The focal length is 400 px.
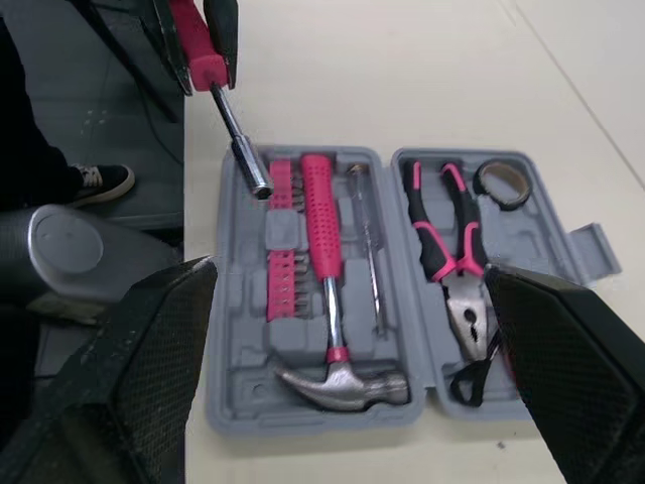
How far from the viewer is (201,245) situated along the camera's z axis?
27.5 cm

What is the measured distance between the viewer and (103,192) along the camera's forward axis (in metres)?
1.03

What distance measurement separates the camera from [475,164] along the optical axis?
1.044 feet

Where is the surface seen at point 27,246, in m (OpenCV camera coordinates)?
(-0.233, 0.001, 0.305)

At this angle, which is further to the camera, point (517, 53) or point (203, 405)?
point (517, 53)

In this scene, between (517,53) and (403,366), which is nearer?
(403,366)

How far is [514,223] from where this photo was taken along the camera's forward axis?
297 mm

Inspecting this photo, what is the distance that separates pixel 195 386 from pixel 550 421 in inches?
2.84

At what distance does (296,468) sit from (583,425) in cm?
18.1

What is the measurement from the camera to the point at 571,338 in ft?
0.22

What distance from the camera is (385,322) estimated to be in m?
0.24

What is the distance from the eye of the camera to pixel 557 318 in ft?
0.23

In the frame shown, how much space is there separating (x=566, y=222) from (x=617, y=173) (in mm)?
90

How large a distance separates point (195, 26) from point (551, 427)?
0.731ft

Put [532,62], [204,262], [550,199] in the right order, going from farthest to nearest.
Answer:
1. [532,62]
2. [550,199]
3. [204,262]

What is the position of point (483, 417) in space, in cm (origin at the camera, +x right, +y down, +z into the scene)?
(9.0, 9.8, 22.2)

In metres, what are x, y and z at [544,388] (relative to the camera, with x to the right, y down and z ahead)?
(0.043, 0.028, 0.076)

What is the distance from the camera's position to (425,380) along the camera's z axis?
0.23m

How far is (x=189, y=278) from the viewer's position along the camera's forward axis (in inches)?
3.35

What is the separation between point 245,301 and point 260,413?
67 mm

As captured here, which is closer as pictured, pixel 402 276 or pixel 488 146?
pixel 402 276

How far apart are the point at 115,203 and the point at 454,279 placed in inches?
41.33

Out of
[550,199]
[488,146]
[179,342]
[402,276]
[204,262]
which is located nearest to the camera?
[179,342]
